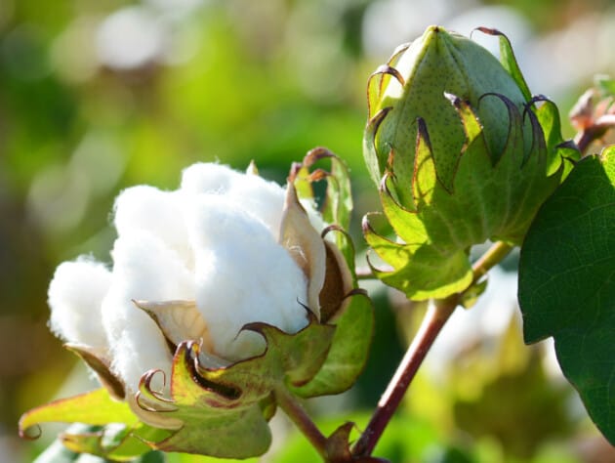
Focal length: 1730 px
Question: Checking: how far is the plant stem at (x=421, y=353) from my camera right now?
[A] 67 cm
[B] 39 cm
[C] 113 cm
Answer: B

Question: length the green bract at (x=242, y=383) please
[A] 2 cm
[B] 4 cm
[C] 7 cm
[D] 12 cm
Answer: C

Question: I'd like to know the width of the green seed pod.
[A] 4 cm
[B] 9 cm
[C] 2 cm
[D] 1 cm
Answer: A

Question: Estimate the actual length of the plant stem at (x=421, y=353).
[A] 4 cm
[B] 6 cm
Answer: B

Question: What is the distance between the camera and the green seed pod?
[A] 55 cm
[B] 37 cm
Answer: B

